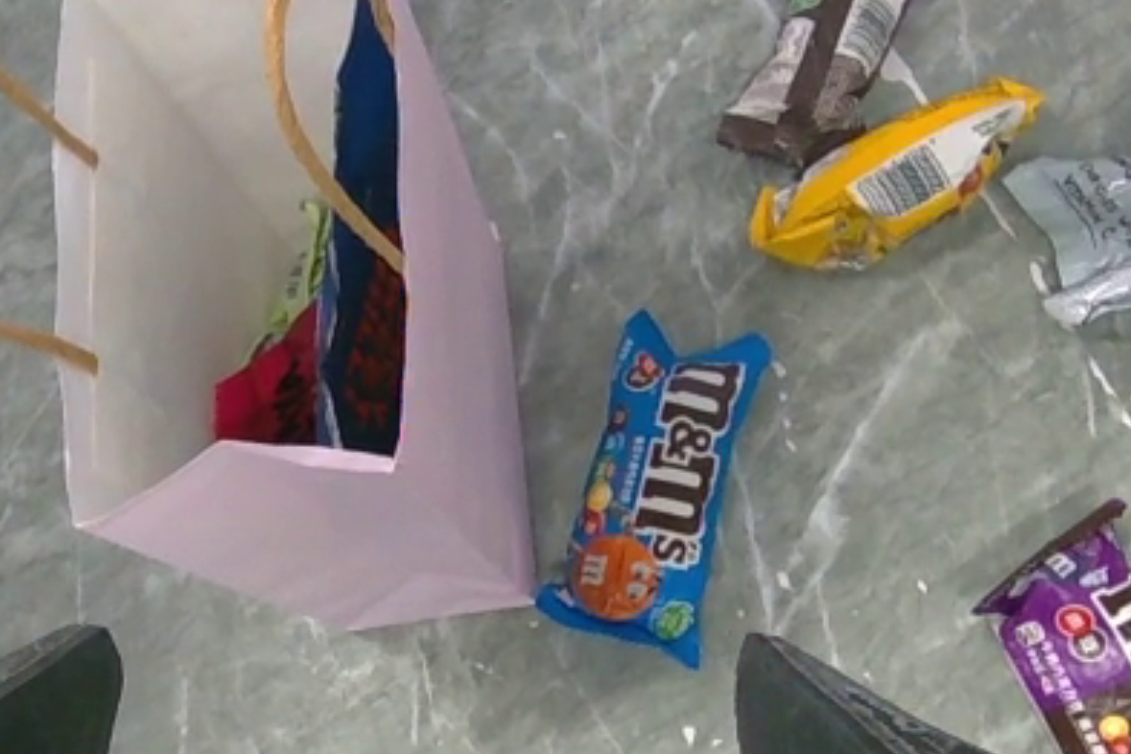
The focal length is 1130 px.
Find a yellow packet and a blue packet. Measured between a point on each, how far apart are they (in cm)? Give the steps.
Yellow packet: at (867, 197), depth ≈ 40.7 cm
Blue packet: at (637, 559), depth ≈ 41.1 cm
Gap across the image ≈ 15.5 cm
Depth gap = 41.1 - 40.7 = 0.4 cm
Total distance = sqrt(gap across the image^2 + depth gap^2) = sqrt(15.5^2 + 0.4^2) = 15.5 cm
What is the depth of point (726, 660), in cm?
42.1
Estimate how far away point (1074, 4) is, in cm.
44.1
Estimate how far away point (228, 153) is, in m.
0.370
